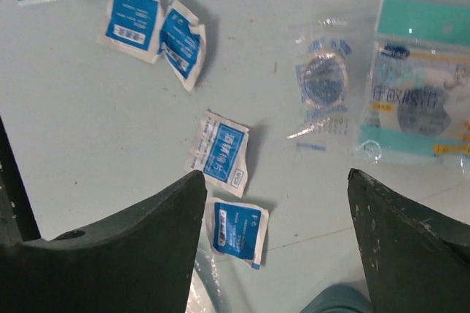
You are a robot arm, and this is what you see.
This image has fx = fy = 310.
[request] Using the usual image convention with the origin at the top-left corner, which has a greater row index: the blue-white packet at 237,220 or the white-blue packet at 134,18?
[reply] The blue-white packet
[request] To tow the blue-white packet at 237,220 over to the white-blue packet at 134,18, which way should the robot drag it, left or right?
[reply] Left
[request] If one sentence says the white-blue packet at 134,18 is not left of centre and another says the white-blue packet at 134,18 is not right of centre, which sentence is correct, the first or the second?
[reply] The second
